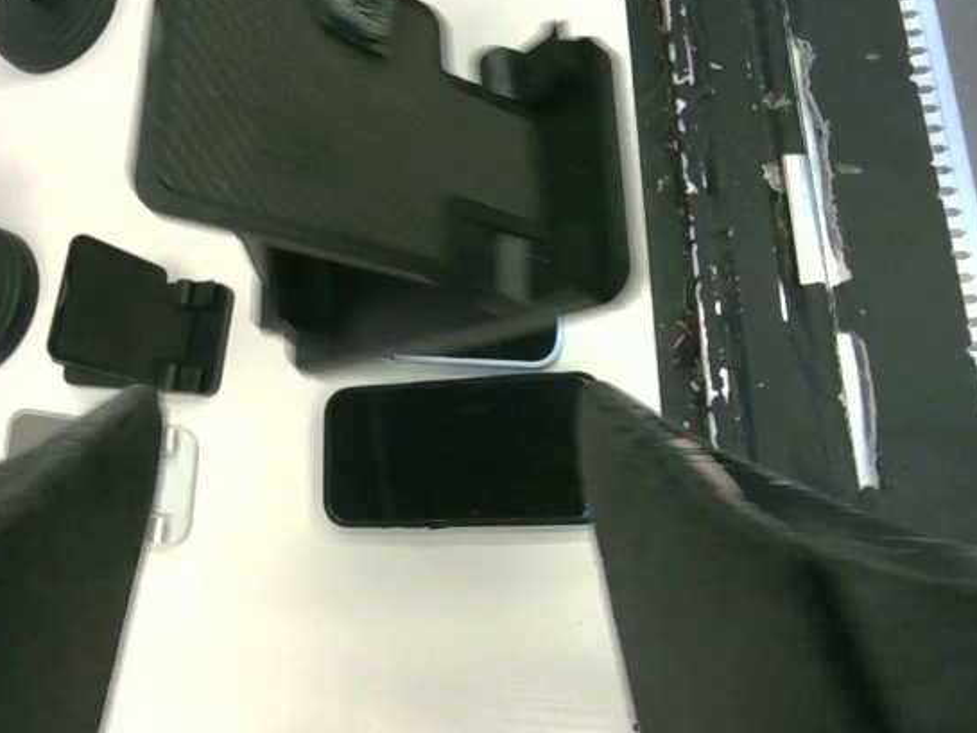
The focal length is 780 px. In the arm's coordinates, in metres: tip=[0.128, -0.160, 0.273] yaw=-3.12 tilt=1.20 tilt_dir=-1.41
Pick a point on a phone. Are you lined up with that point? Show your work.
Phone: at (449, 450)
Where the gripper would land if lowered straight down: (558, 484)
Gap right in the picture ~ -0.055 m
Gap up in the picture ~ 0.019 m
Picture right, in the arm's axes = (cos(yaw), sin(yaw)) = (cos(-3.12), sin(-3.12)) = (-1.000, -0.022)
Picture up, in the arm's axes = (-sin(yaw), cos(yaw)) = (0.022, -1.000)
Move = gap right * picture right + gap up * picture up = -0.055 * (-1.000, -0.022) + 0.019 * (0.022, -1.000) = (0.055, -0.018) m
Target = tip + move = (0.128, -0.160) + (0.055, -0.018) = (0.183, -0.178) m
Distance to move = sqrt(0.055**2 + (-0.018)**2) = 0.058 m
Lined up (within 0.02 m)? 0.058 >= 0.02, so no
